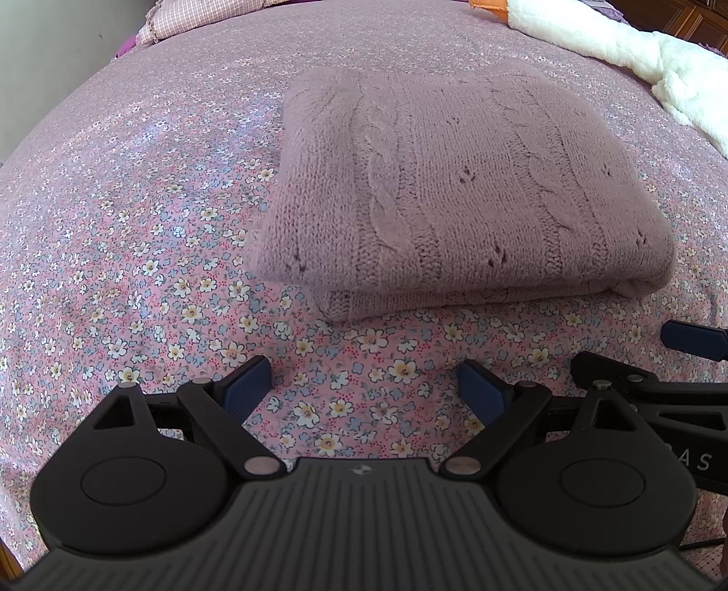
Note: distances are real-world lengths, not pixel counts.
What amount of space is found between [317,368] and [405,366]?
3.9cm

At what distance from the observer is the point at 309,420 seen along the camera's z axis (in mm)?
133

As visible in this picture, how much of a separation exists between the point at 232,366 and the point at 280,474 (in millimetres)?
101

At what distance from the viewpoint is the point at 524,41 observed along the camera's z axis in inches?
17.02

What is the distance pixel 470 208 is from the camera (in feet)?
0.416

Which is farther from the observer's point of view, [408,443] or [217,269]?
[217,269]

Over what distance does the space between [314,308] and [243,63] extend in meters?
0.407

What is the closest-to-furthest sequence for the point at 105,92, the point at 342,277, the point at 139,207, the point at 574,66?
the point at 342,277, the point at 139,207, the point at 574,66, the point at 105,92

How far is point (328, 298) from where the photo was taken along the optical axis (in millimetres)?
144

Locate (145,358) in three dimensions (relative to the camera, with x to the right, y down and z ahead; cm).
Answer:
(-11.4, 3.7, 14.9)

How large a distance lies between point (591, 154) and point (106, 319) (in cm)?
29.1

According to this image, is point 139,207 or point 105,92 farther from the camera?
point 105,92

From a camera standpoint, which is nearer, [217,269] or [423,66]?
[217,269]

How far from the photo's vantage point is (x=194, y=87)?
0.346 m

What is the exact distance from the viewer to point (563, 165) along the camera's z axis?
139 mm

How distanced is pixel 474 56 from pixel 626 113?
0.702ft

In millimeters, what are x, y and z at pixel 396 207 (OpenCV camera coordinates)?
(12, -30, 126)

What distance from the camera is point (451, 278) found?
0.396 feet

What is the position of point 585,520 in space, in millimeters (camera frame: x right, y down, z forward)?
(38, 40, 38)

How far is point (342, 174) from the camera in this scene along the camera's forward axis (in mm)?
132

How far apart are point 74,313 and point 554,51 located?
713 millimetres

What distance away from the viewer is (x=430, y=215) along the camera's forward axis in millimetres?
125

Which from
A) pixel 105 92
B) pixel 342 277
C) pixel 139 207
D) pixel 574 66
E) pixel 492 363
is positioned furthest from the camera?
pixel 105 92
